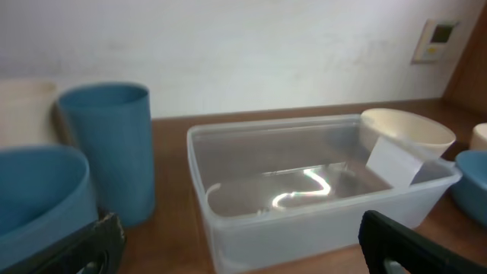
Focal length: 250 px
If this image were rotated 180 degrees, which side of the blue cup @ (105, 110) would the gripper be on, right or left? Left.
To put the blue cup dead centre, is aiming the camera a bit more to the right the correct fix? No.
